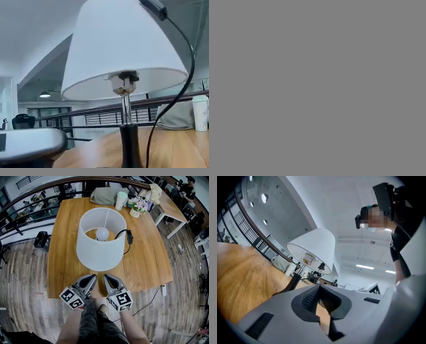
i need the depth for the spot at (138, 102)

101.6 cm

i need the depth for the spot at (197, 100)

50.9 cm

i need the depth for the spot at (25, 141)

9.3 cm

